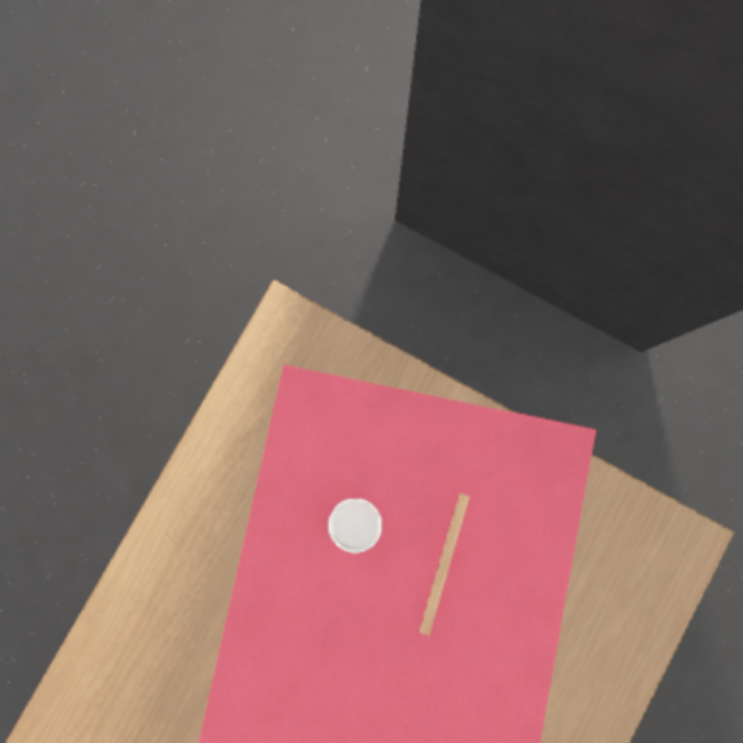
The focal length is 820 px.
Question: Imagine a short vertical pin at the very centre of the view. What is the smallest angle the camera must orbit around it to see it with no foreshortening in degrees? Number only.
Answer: 83

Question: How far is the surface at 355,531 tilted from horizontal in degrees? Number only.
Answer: 0

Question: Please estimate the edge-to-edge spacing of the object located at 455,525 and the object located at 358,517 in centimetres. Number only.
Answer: 6.8

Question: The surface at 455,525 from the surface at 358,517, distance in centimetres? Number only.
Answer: 9.8

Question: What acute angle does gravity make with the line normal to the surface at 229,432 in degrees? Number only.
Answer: 0

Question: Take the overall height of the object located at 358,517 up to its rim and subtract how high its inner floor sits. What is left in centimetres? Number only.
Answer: 1.8

